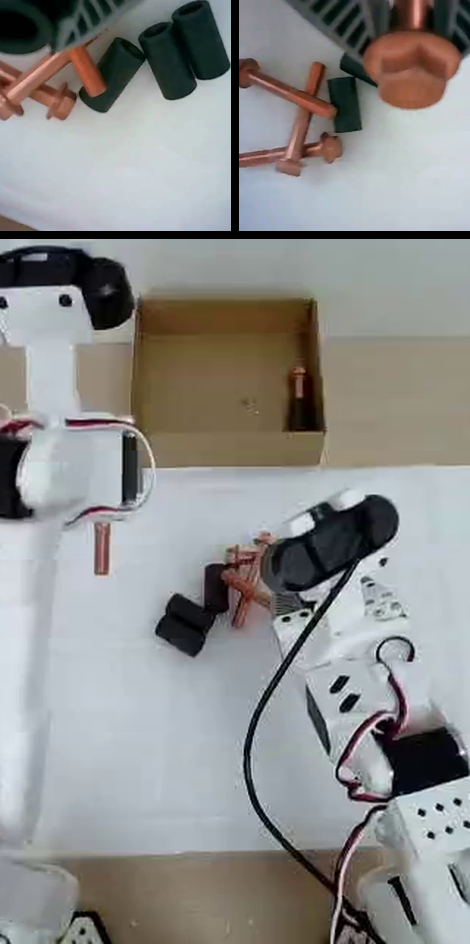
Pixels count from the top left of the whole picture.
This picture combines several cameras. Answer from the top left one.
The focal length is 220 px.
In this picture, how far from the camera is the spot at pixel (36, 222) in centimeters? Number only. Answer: 20.5
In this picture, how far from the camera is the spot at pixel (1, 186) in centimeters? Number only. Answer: 21.9
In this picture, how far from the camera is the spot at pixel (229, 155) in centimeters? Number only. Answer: 25.3
